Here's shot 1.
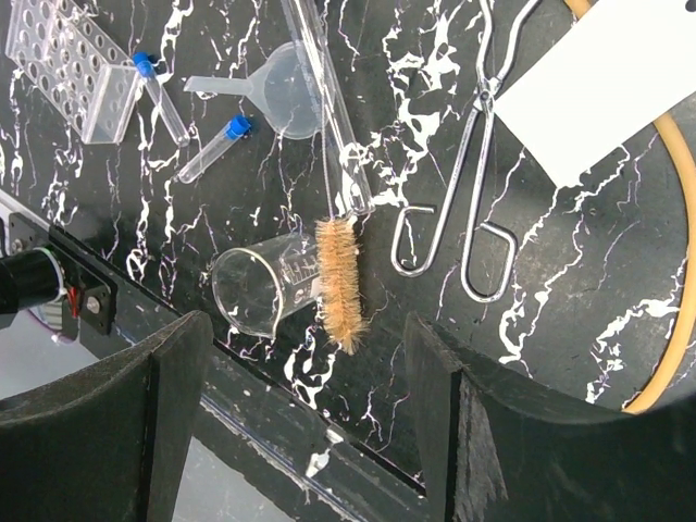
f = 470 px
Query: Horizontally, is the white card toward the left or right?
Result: Right
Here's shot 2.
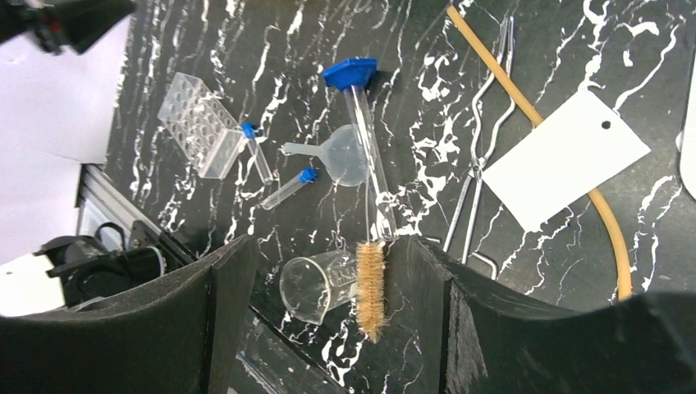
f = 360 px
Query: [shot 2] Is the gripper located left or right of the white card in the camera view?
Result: Left
